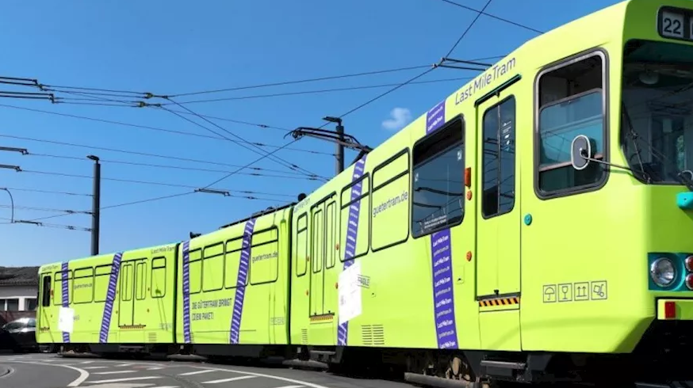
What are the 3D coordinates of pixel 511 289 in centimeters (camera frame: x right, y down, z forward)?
(163, 95, 754)

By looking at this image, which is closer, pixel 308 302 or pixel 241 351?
pixel 308 302

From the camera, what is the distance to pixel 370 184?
1164 centimetres

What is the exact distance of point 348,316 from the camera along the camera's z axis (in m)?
12.0

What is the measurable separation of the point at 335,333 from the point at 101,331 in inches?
549

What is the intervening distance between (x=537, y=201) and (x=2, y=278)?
54.0 m

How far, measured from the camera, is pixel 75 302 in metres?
26.2

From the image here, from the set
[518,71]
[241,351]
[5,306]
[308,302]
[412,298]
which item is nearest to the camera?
[518,71]

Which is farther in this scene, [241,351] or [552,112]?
[241,351]

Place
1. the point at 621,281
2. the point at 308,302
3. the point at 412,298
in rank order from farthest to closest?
the point at 308,302 → the point at 412,298 → the point at 621,281

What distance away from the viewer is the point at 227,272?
18665 millimetres

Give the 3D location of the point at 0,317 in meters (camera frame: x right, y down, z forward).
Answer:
(-17.88, 6.43, 40.91)

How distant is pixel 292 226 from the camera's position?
15745 mm

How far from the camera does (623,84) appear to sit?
6636 millimetres

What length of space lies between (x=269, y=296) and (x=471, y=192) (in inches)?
345

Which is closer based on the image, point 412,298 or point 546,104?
point 546,104

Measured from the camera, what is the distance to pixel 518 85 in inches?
301

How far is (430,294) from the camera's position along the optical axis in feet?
30.4

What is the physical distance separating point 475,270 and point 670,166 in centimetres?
246

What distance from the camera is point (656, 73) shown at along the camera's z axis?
683 cm

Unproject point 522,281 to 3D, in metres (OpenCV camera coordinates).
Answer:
(1.70, 0.85, 7.36)

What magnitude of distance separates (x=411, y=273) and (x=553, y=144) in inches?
129

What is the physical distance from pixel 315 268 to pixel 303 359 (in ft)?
9.05
